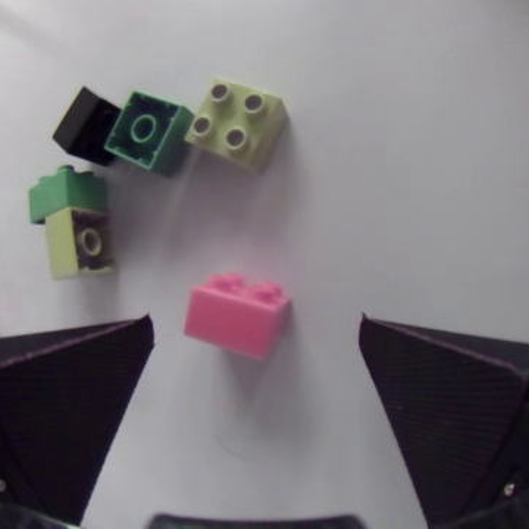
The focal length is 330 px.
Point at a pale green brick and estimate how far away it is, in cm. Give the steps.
Location: (238, 121)
Edge pixels: (201, 104), (275, 141)
Apparent size = sqrt((275 - 201)^2 + (141 - 104)^2) = 83 px
Real size: about 3.5 cm
Distance = focal length * real size / apparent size = 330 * 3.5 / 83 = 13.9 cm
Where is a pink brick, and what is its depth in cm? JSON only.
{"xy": [238, 312], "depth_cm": 11.2}
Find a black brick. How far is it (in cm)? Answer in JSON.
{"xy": [83, 121], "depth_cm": 13.4}
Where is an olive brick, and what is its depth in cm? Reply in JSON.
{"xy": [77, 241], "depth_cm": 13.8}
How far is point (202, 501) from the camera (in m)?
0.146
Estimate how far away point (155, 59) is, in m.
0.162
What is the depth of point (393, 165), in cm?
12.9
